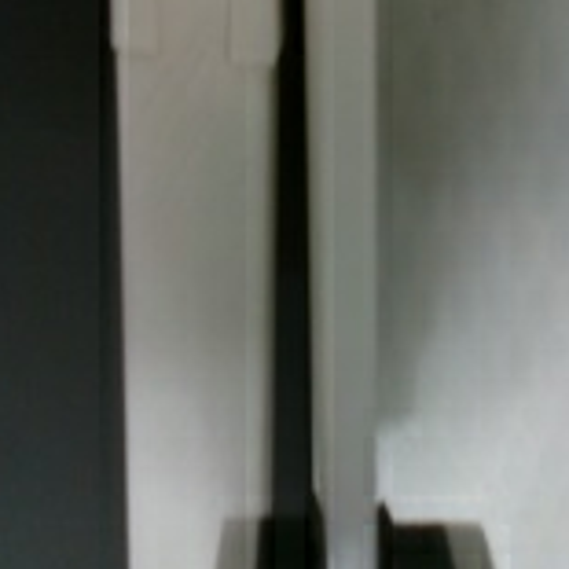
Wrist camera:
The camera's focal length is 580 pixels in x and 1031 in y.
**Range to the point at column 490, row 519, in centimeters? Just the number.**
9.2

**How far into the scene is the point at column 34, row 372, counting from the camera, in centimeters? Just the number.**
11.7

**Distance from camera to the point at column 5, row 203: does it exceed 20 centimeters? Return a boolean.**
False

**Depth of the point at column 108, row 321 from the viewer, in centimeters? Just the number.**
11.4

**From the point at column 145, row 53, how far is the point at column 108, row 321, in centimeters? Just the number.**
4.3

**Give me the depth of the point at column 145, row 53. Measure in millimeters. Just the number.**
80

